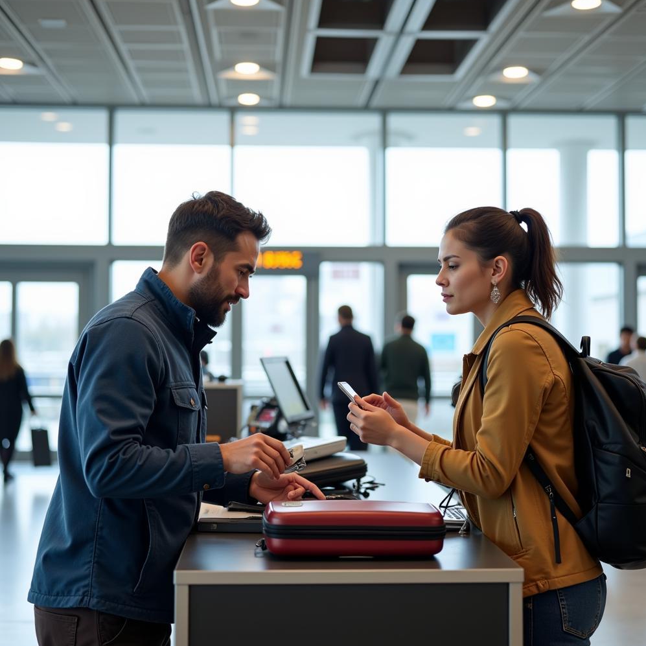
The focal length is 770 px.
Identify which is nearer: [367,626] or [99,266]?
[367,626]

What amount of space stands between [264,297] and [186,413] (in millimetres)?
7149

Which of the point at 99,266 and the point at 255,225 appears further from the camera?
the point at 99,266

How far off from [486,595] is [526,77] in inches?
271

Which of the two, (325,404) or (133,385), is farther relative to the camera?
(325,404)

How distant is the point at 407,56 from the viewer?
22.4 feet

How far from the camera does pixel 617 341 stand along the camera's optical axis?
29.1ft

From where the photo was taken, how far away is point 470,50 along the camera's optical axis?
21.7ft

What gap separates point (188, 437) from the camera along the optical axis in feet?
5.12

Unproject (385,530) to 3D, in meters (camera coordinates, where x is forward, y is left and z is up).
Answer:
(1.36, -0.11, -0.37)

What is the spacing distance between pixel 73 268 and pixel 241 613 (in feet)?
26.1

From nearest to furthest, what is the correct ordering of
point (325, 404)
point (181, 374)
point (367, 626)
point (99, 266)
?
point (367, 626)
point (181, 374)
point (325, 404)
point (99, 266)

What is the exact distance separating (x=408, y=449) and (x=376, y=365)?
18.6 feet

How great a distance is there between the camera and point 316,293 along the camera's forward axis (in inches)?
339

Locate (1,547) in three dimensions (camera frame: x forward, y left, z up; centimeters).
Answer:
(485, 203, -142)

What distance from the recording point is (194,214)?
1636mm

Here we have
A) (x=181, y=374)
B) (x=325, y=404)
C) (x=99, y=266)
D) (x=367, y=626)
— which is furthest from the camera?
(x=99, y=266)

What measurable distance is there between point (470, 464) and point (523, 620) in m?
0.30

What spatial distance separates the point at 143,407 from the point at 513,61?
6.44 m

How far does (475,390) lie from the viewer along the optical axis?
1592 mm

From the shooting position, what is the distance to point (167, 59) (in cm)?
693

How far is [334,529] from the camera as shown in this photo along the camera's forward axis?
136 cm

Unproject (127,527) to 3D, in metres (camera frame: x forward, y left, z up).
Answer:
(1.44, 0.37, -0.38)
